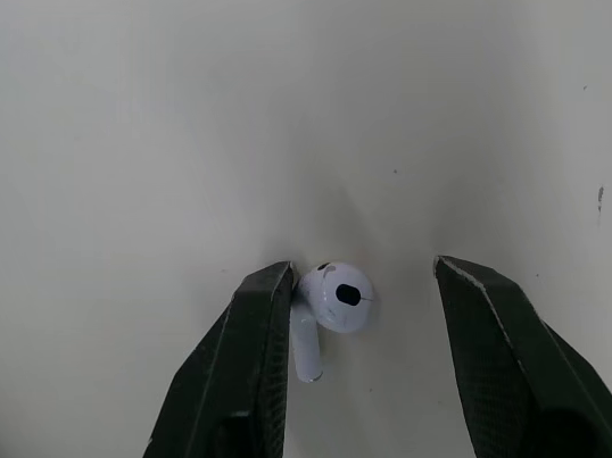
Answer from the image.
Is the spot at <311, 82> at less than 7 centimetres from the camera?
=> no
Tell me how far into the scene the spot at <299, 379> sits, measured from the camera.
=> Approximately 10.3 centimetres.
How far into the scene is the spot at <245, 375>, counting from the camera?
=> Approximately 6.4 centimetres.
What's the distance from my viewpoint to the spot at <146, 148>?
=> 9.5 centimetres.
